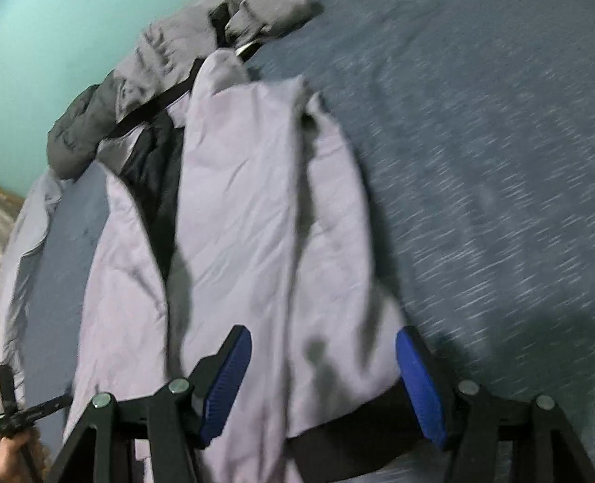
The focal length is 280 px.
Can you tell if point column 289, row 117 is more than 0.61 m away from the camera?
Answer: No.
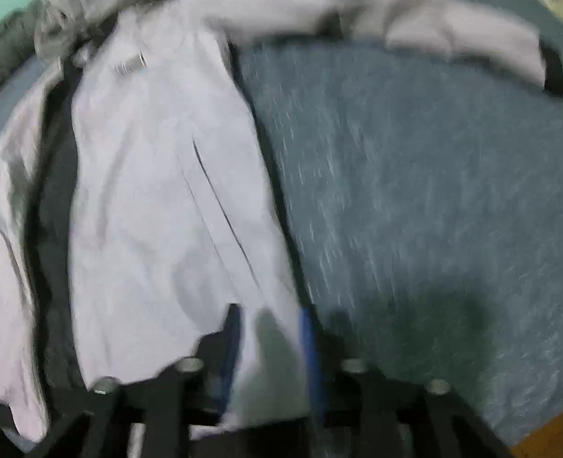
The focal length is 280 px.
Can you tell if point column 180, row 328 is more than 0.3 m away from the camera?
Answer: No.
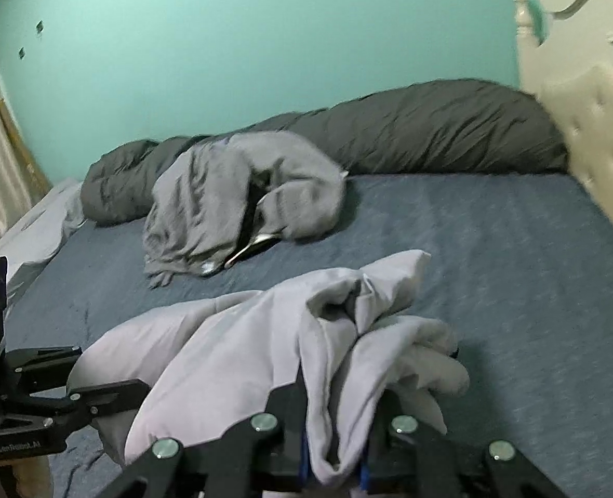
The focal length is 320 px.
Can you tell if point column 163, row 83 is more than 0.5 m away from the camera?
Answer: Yes.
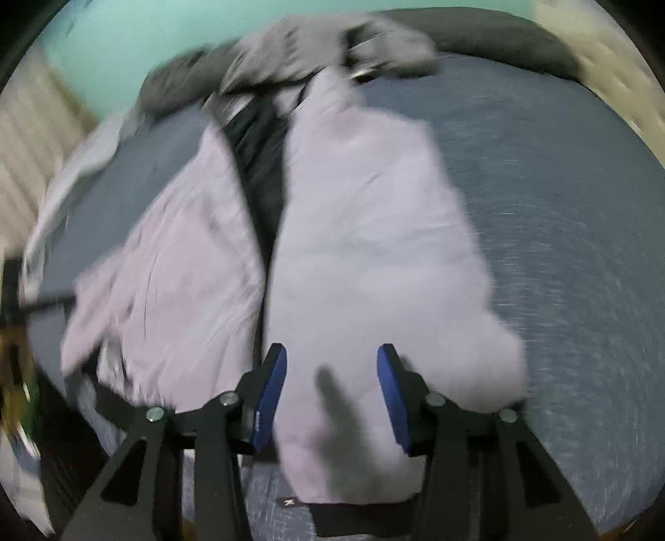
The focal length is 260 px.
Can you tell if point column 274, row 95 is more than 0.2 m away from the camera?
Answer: Yes.
